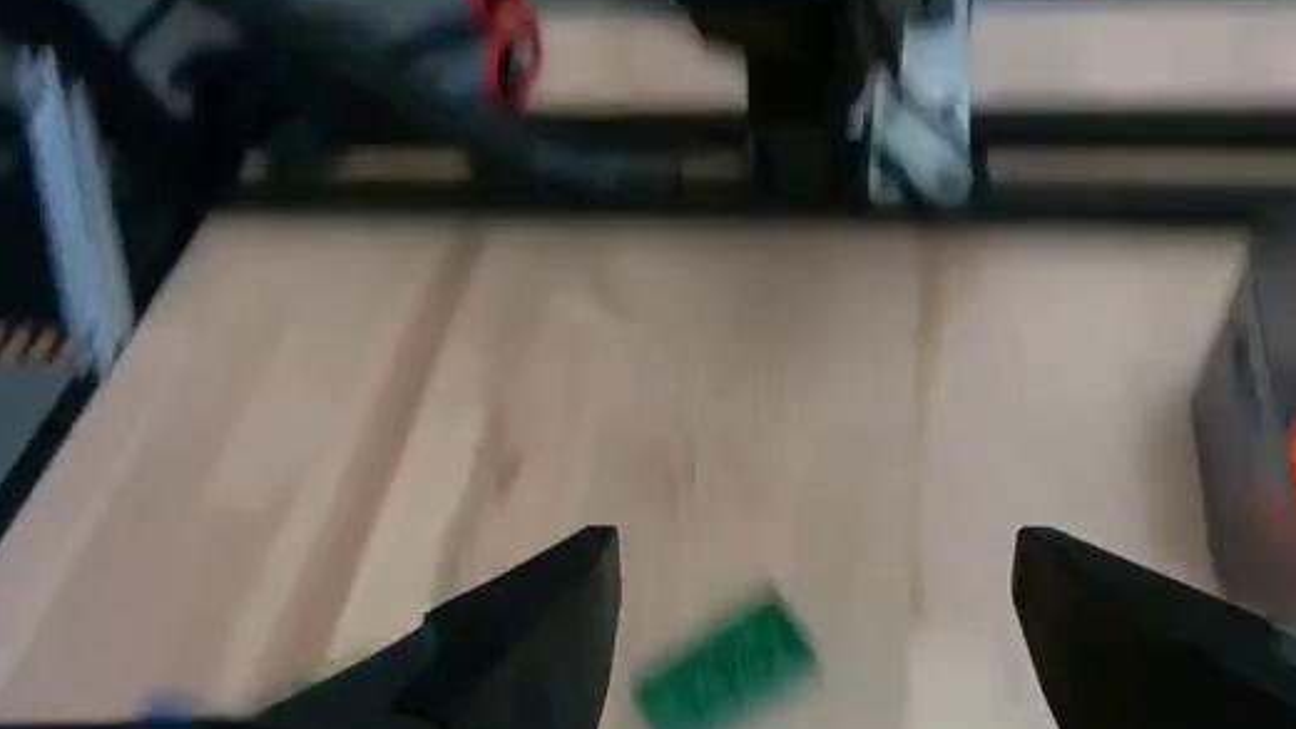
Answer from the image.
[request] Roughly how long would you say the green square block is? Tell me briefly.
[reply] Roughly 6 cm.
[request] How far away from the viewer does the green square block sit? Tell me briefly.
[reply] The camera is 29 cm from the green square block.
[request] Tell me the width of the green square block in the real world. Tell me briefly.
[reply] 3 cm, roughly.
